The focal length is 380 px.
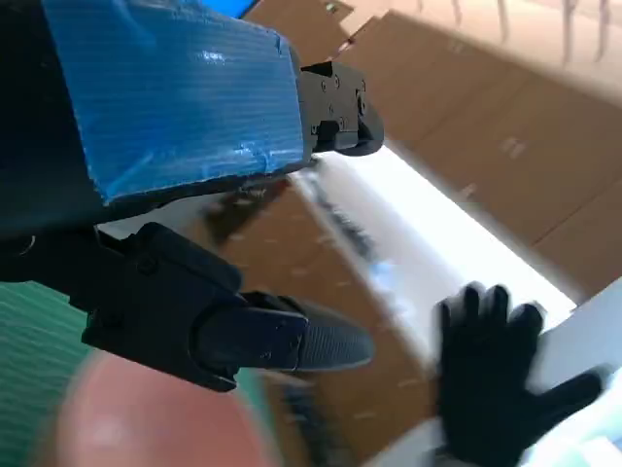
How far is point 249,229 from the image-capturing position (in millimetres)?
2906

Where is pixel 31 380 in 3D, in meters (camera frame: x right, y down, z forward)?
(-0.237, 0.123, 0.322)

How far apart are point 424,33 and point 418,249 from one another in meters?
1.570

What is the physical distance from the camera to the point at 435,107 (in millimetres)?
2288

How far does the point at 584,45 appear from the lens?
2191 millimetres

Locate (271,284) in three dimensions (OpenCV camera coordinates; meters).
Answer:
(-0.248, 0.316, 2.492)

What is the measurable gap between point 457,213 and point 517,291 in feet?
1.779

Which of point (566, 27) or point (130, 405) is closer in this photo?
point (130, 405)

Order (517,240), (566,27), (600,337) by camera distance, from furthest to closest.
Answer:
(566,27) > (517,240) > (600,337)

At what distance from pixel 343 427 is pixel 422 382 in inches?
16.74

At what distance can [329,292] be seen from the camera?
2.244 metres

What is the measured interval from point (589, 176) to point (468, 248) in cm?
62.2

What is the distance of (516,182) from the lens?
1778mm

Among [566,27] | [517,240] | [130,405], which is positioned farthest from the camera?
[566,27]

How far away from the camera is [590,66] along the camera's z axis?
2.123 m

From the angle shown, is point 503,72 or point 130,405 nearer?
point 130,405

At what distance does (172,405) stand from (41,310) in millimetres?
165

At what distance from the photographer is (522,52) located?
2446 millimetres

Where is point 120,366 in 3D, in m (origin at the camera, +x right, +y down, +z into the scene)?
(-0.157, 0.108, 0.315)

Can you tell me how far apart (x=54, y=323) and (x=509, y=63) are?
2439mm

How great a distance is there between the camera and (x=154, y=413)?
0.352 meters

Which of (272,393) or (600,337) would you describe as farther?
(272,393)

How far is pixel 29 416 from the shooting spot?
0.300m
